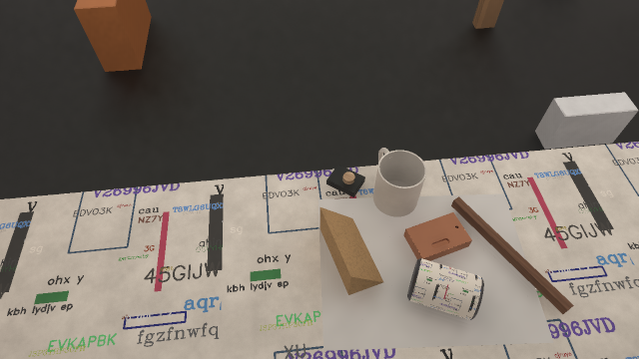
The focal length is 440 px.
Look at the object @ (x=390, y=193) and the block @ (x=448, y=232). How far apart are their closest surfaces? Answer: About 38 millimeters.
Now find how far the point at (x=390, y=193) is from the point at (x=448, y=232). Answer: About 131 millimeters.
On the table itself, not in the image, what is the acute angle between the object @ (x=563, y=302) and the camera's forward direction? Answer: About 34 deg.
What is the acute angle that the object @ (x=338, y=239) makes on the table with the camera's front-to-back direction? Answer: About 20 deg.
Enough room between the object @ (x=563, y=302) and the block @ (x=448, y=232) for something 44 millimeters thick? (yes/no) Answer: No.
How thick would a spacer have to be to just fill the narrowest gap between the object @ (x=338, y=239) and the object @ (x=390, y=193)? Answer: About 56 millimeters.
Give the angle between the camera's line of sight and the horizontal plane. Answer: About 54 deg.
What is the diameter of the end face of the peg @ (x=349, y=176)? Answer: About 24 millimeters.
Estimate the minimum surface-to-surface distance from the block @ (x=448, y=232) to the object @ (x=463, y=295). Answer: About 13 millimeters.
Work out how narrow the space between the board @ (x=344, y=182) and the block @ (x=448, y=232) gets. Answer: About 126 millimeters.
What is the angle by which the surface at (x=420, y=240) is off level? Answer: About 1 deg.
